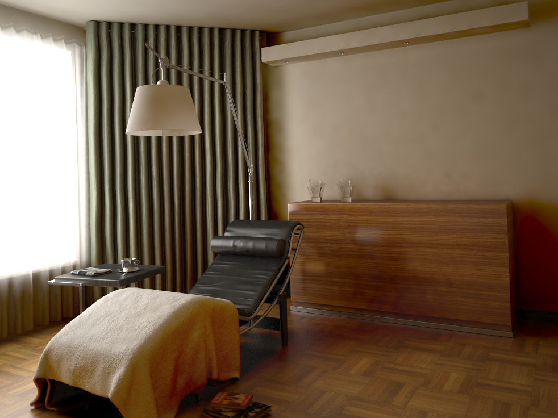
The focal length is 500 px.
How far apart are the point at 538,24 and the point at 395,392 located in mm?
2775

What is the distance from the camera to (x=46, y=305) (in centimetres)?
393

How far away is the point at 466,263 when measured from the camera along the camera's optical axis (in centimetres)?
354

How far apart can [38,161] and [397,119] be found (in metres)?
2.88

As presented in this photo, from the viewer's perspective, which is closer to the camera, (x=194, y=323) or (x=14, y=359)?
(x=194, y=323)

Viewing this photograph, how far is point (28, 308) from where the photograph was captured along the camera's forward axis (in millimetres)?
3809

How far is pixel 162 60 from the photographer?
295cm

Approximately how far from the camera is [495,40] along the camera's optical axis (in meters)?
3.71

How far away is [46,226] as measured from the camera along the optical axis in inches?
153

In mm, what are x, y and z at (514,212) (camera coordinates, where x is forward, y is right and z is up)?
(3762, 1757, -22)

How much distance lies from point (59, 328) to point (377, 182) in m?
2.80

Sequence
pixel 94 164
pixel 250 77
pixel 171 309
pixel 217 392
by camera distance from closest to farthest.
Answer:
pixel 171 309 → pixel 217 392 → pixel 94 164 → pixel 250 77

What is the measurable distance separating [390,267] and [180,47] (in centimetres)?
258

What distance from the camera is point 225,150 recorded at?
4.52 meters

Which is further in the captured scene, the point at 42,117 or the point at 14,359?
the point at 42,117

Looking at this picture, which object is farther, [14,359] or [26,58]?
[26,58]

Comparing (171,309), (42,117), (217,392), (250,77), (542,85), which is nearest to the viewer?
(171,309)

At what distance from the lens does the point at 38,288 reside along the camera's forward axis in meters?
3.92

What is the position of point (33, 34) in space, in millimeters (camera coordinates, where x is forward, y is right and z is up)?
(3746, -1886, 1337)

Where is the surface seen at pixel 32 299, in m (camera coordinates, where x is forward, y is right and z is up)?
(3.83, -1.84, -0.67)

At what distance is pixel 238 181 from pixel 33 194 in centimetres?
167

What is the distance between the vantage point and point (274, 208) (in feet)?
15.7

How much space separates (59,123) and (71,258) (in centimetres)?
109
